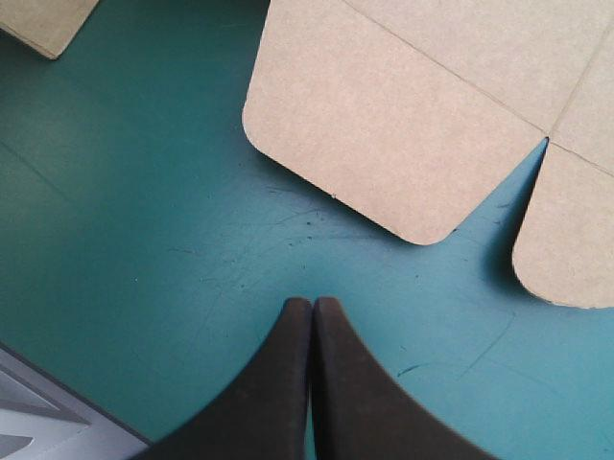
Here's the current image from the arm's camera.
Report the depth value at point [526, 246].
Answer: 0.246 m
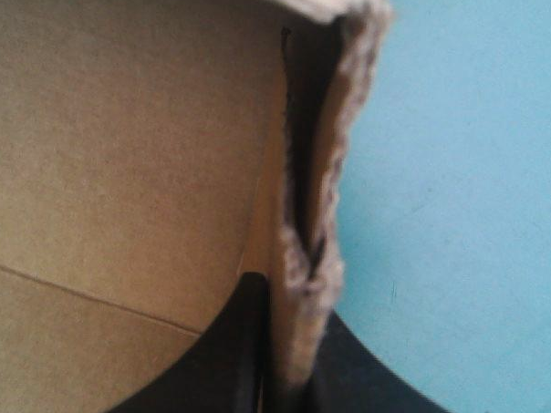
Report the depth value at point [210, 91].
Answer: 0.215 m
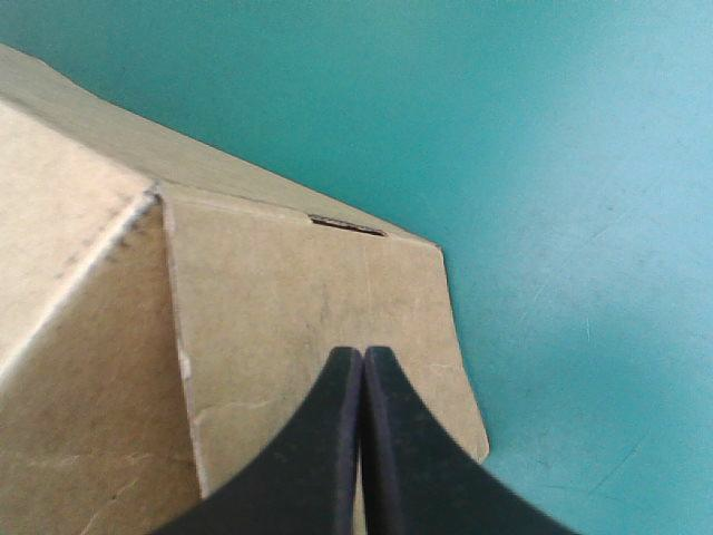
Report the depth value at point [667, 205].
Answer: 0.243 m
